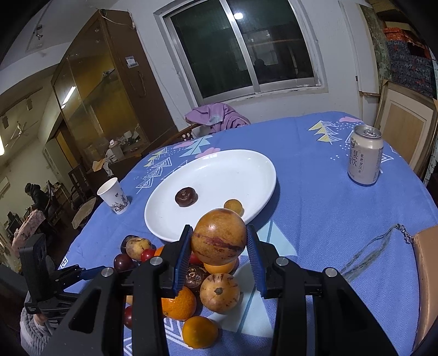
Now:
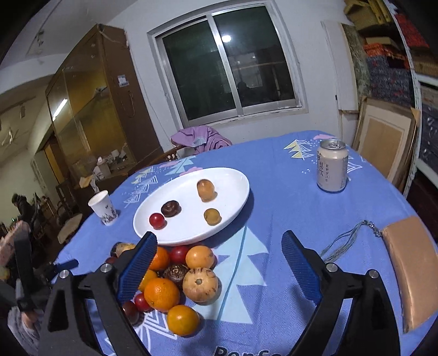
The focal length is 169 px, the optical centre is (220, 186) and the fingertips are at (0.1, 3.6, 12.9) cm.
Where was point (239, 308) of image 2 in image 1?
[263, 321]
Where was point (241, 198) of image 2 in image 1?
[267, 189]
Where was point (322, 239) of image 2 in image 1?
[355, 241]
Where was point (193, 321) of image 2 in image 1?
[212, 336]
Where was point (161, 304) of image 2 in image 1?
[175, 315]
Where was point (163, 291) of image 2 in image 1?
[177, 302]
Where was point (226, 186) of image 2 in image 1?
[249, 173]
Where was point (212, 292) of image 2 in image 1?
[233, 302]
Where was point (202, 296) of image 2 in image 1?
[222, 307]
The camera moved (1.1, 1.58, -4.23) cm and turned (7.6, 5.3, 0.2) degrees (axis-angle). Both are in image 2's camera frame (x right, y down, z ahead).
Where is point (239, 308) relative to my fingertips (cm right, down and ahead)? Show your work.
Same point in image 1: (263, 321)
Lens distortion: too large to triangulate
Depth by eye ≈ 15.8 cm
Right of the camera ≈ 2.3 cm
Down from the camera ≈ 14.2 cm
Offset = (right, down, depth) - fingertips = (2.3, 14.2, 15.8) - (0.1, 3.6, 12.9) = (2.2, 10.6, 2.9) cm
Between the fingers? no
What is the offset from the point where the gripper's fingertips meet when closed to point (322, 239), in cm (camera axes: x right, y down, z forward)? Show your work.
Same point in image 1: (355, 241)
Lens distortion: too large to triangulate
Depth by eye ≈ 20.4 cm
Right of the camera ≈ 14.9 cm
Down from the camera ≈ 7.6 cm
Offset = (right, down, depth) - fingertips = (14.9, 7.6, 20.4) - (0.1, 3.6, 12.9) = (14.8, 4.0, 7.5) cm
Between the fingers? no
